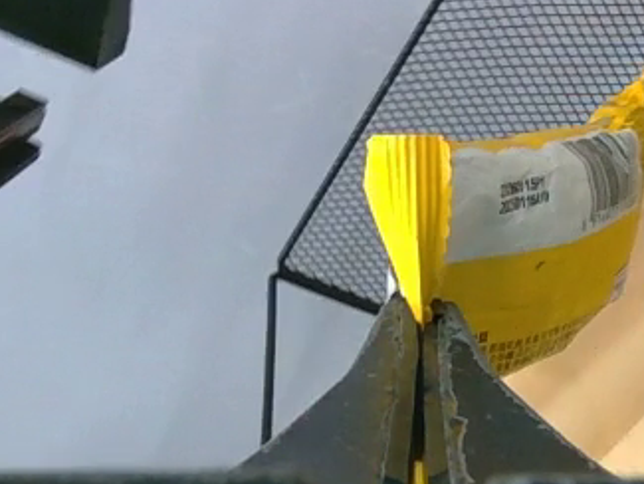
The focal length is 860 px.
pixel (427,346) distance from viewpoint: 4.7 inches
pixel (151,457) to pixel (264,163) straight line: 9.9 inches
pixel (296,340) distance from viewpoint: 27.0 inches
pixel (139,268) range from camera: 25.4 inches
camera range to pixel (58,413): 26.4 inches
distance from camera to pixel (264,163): 25.0 inches
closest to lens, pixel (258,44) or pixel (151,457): pixel (258,44)
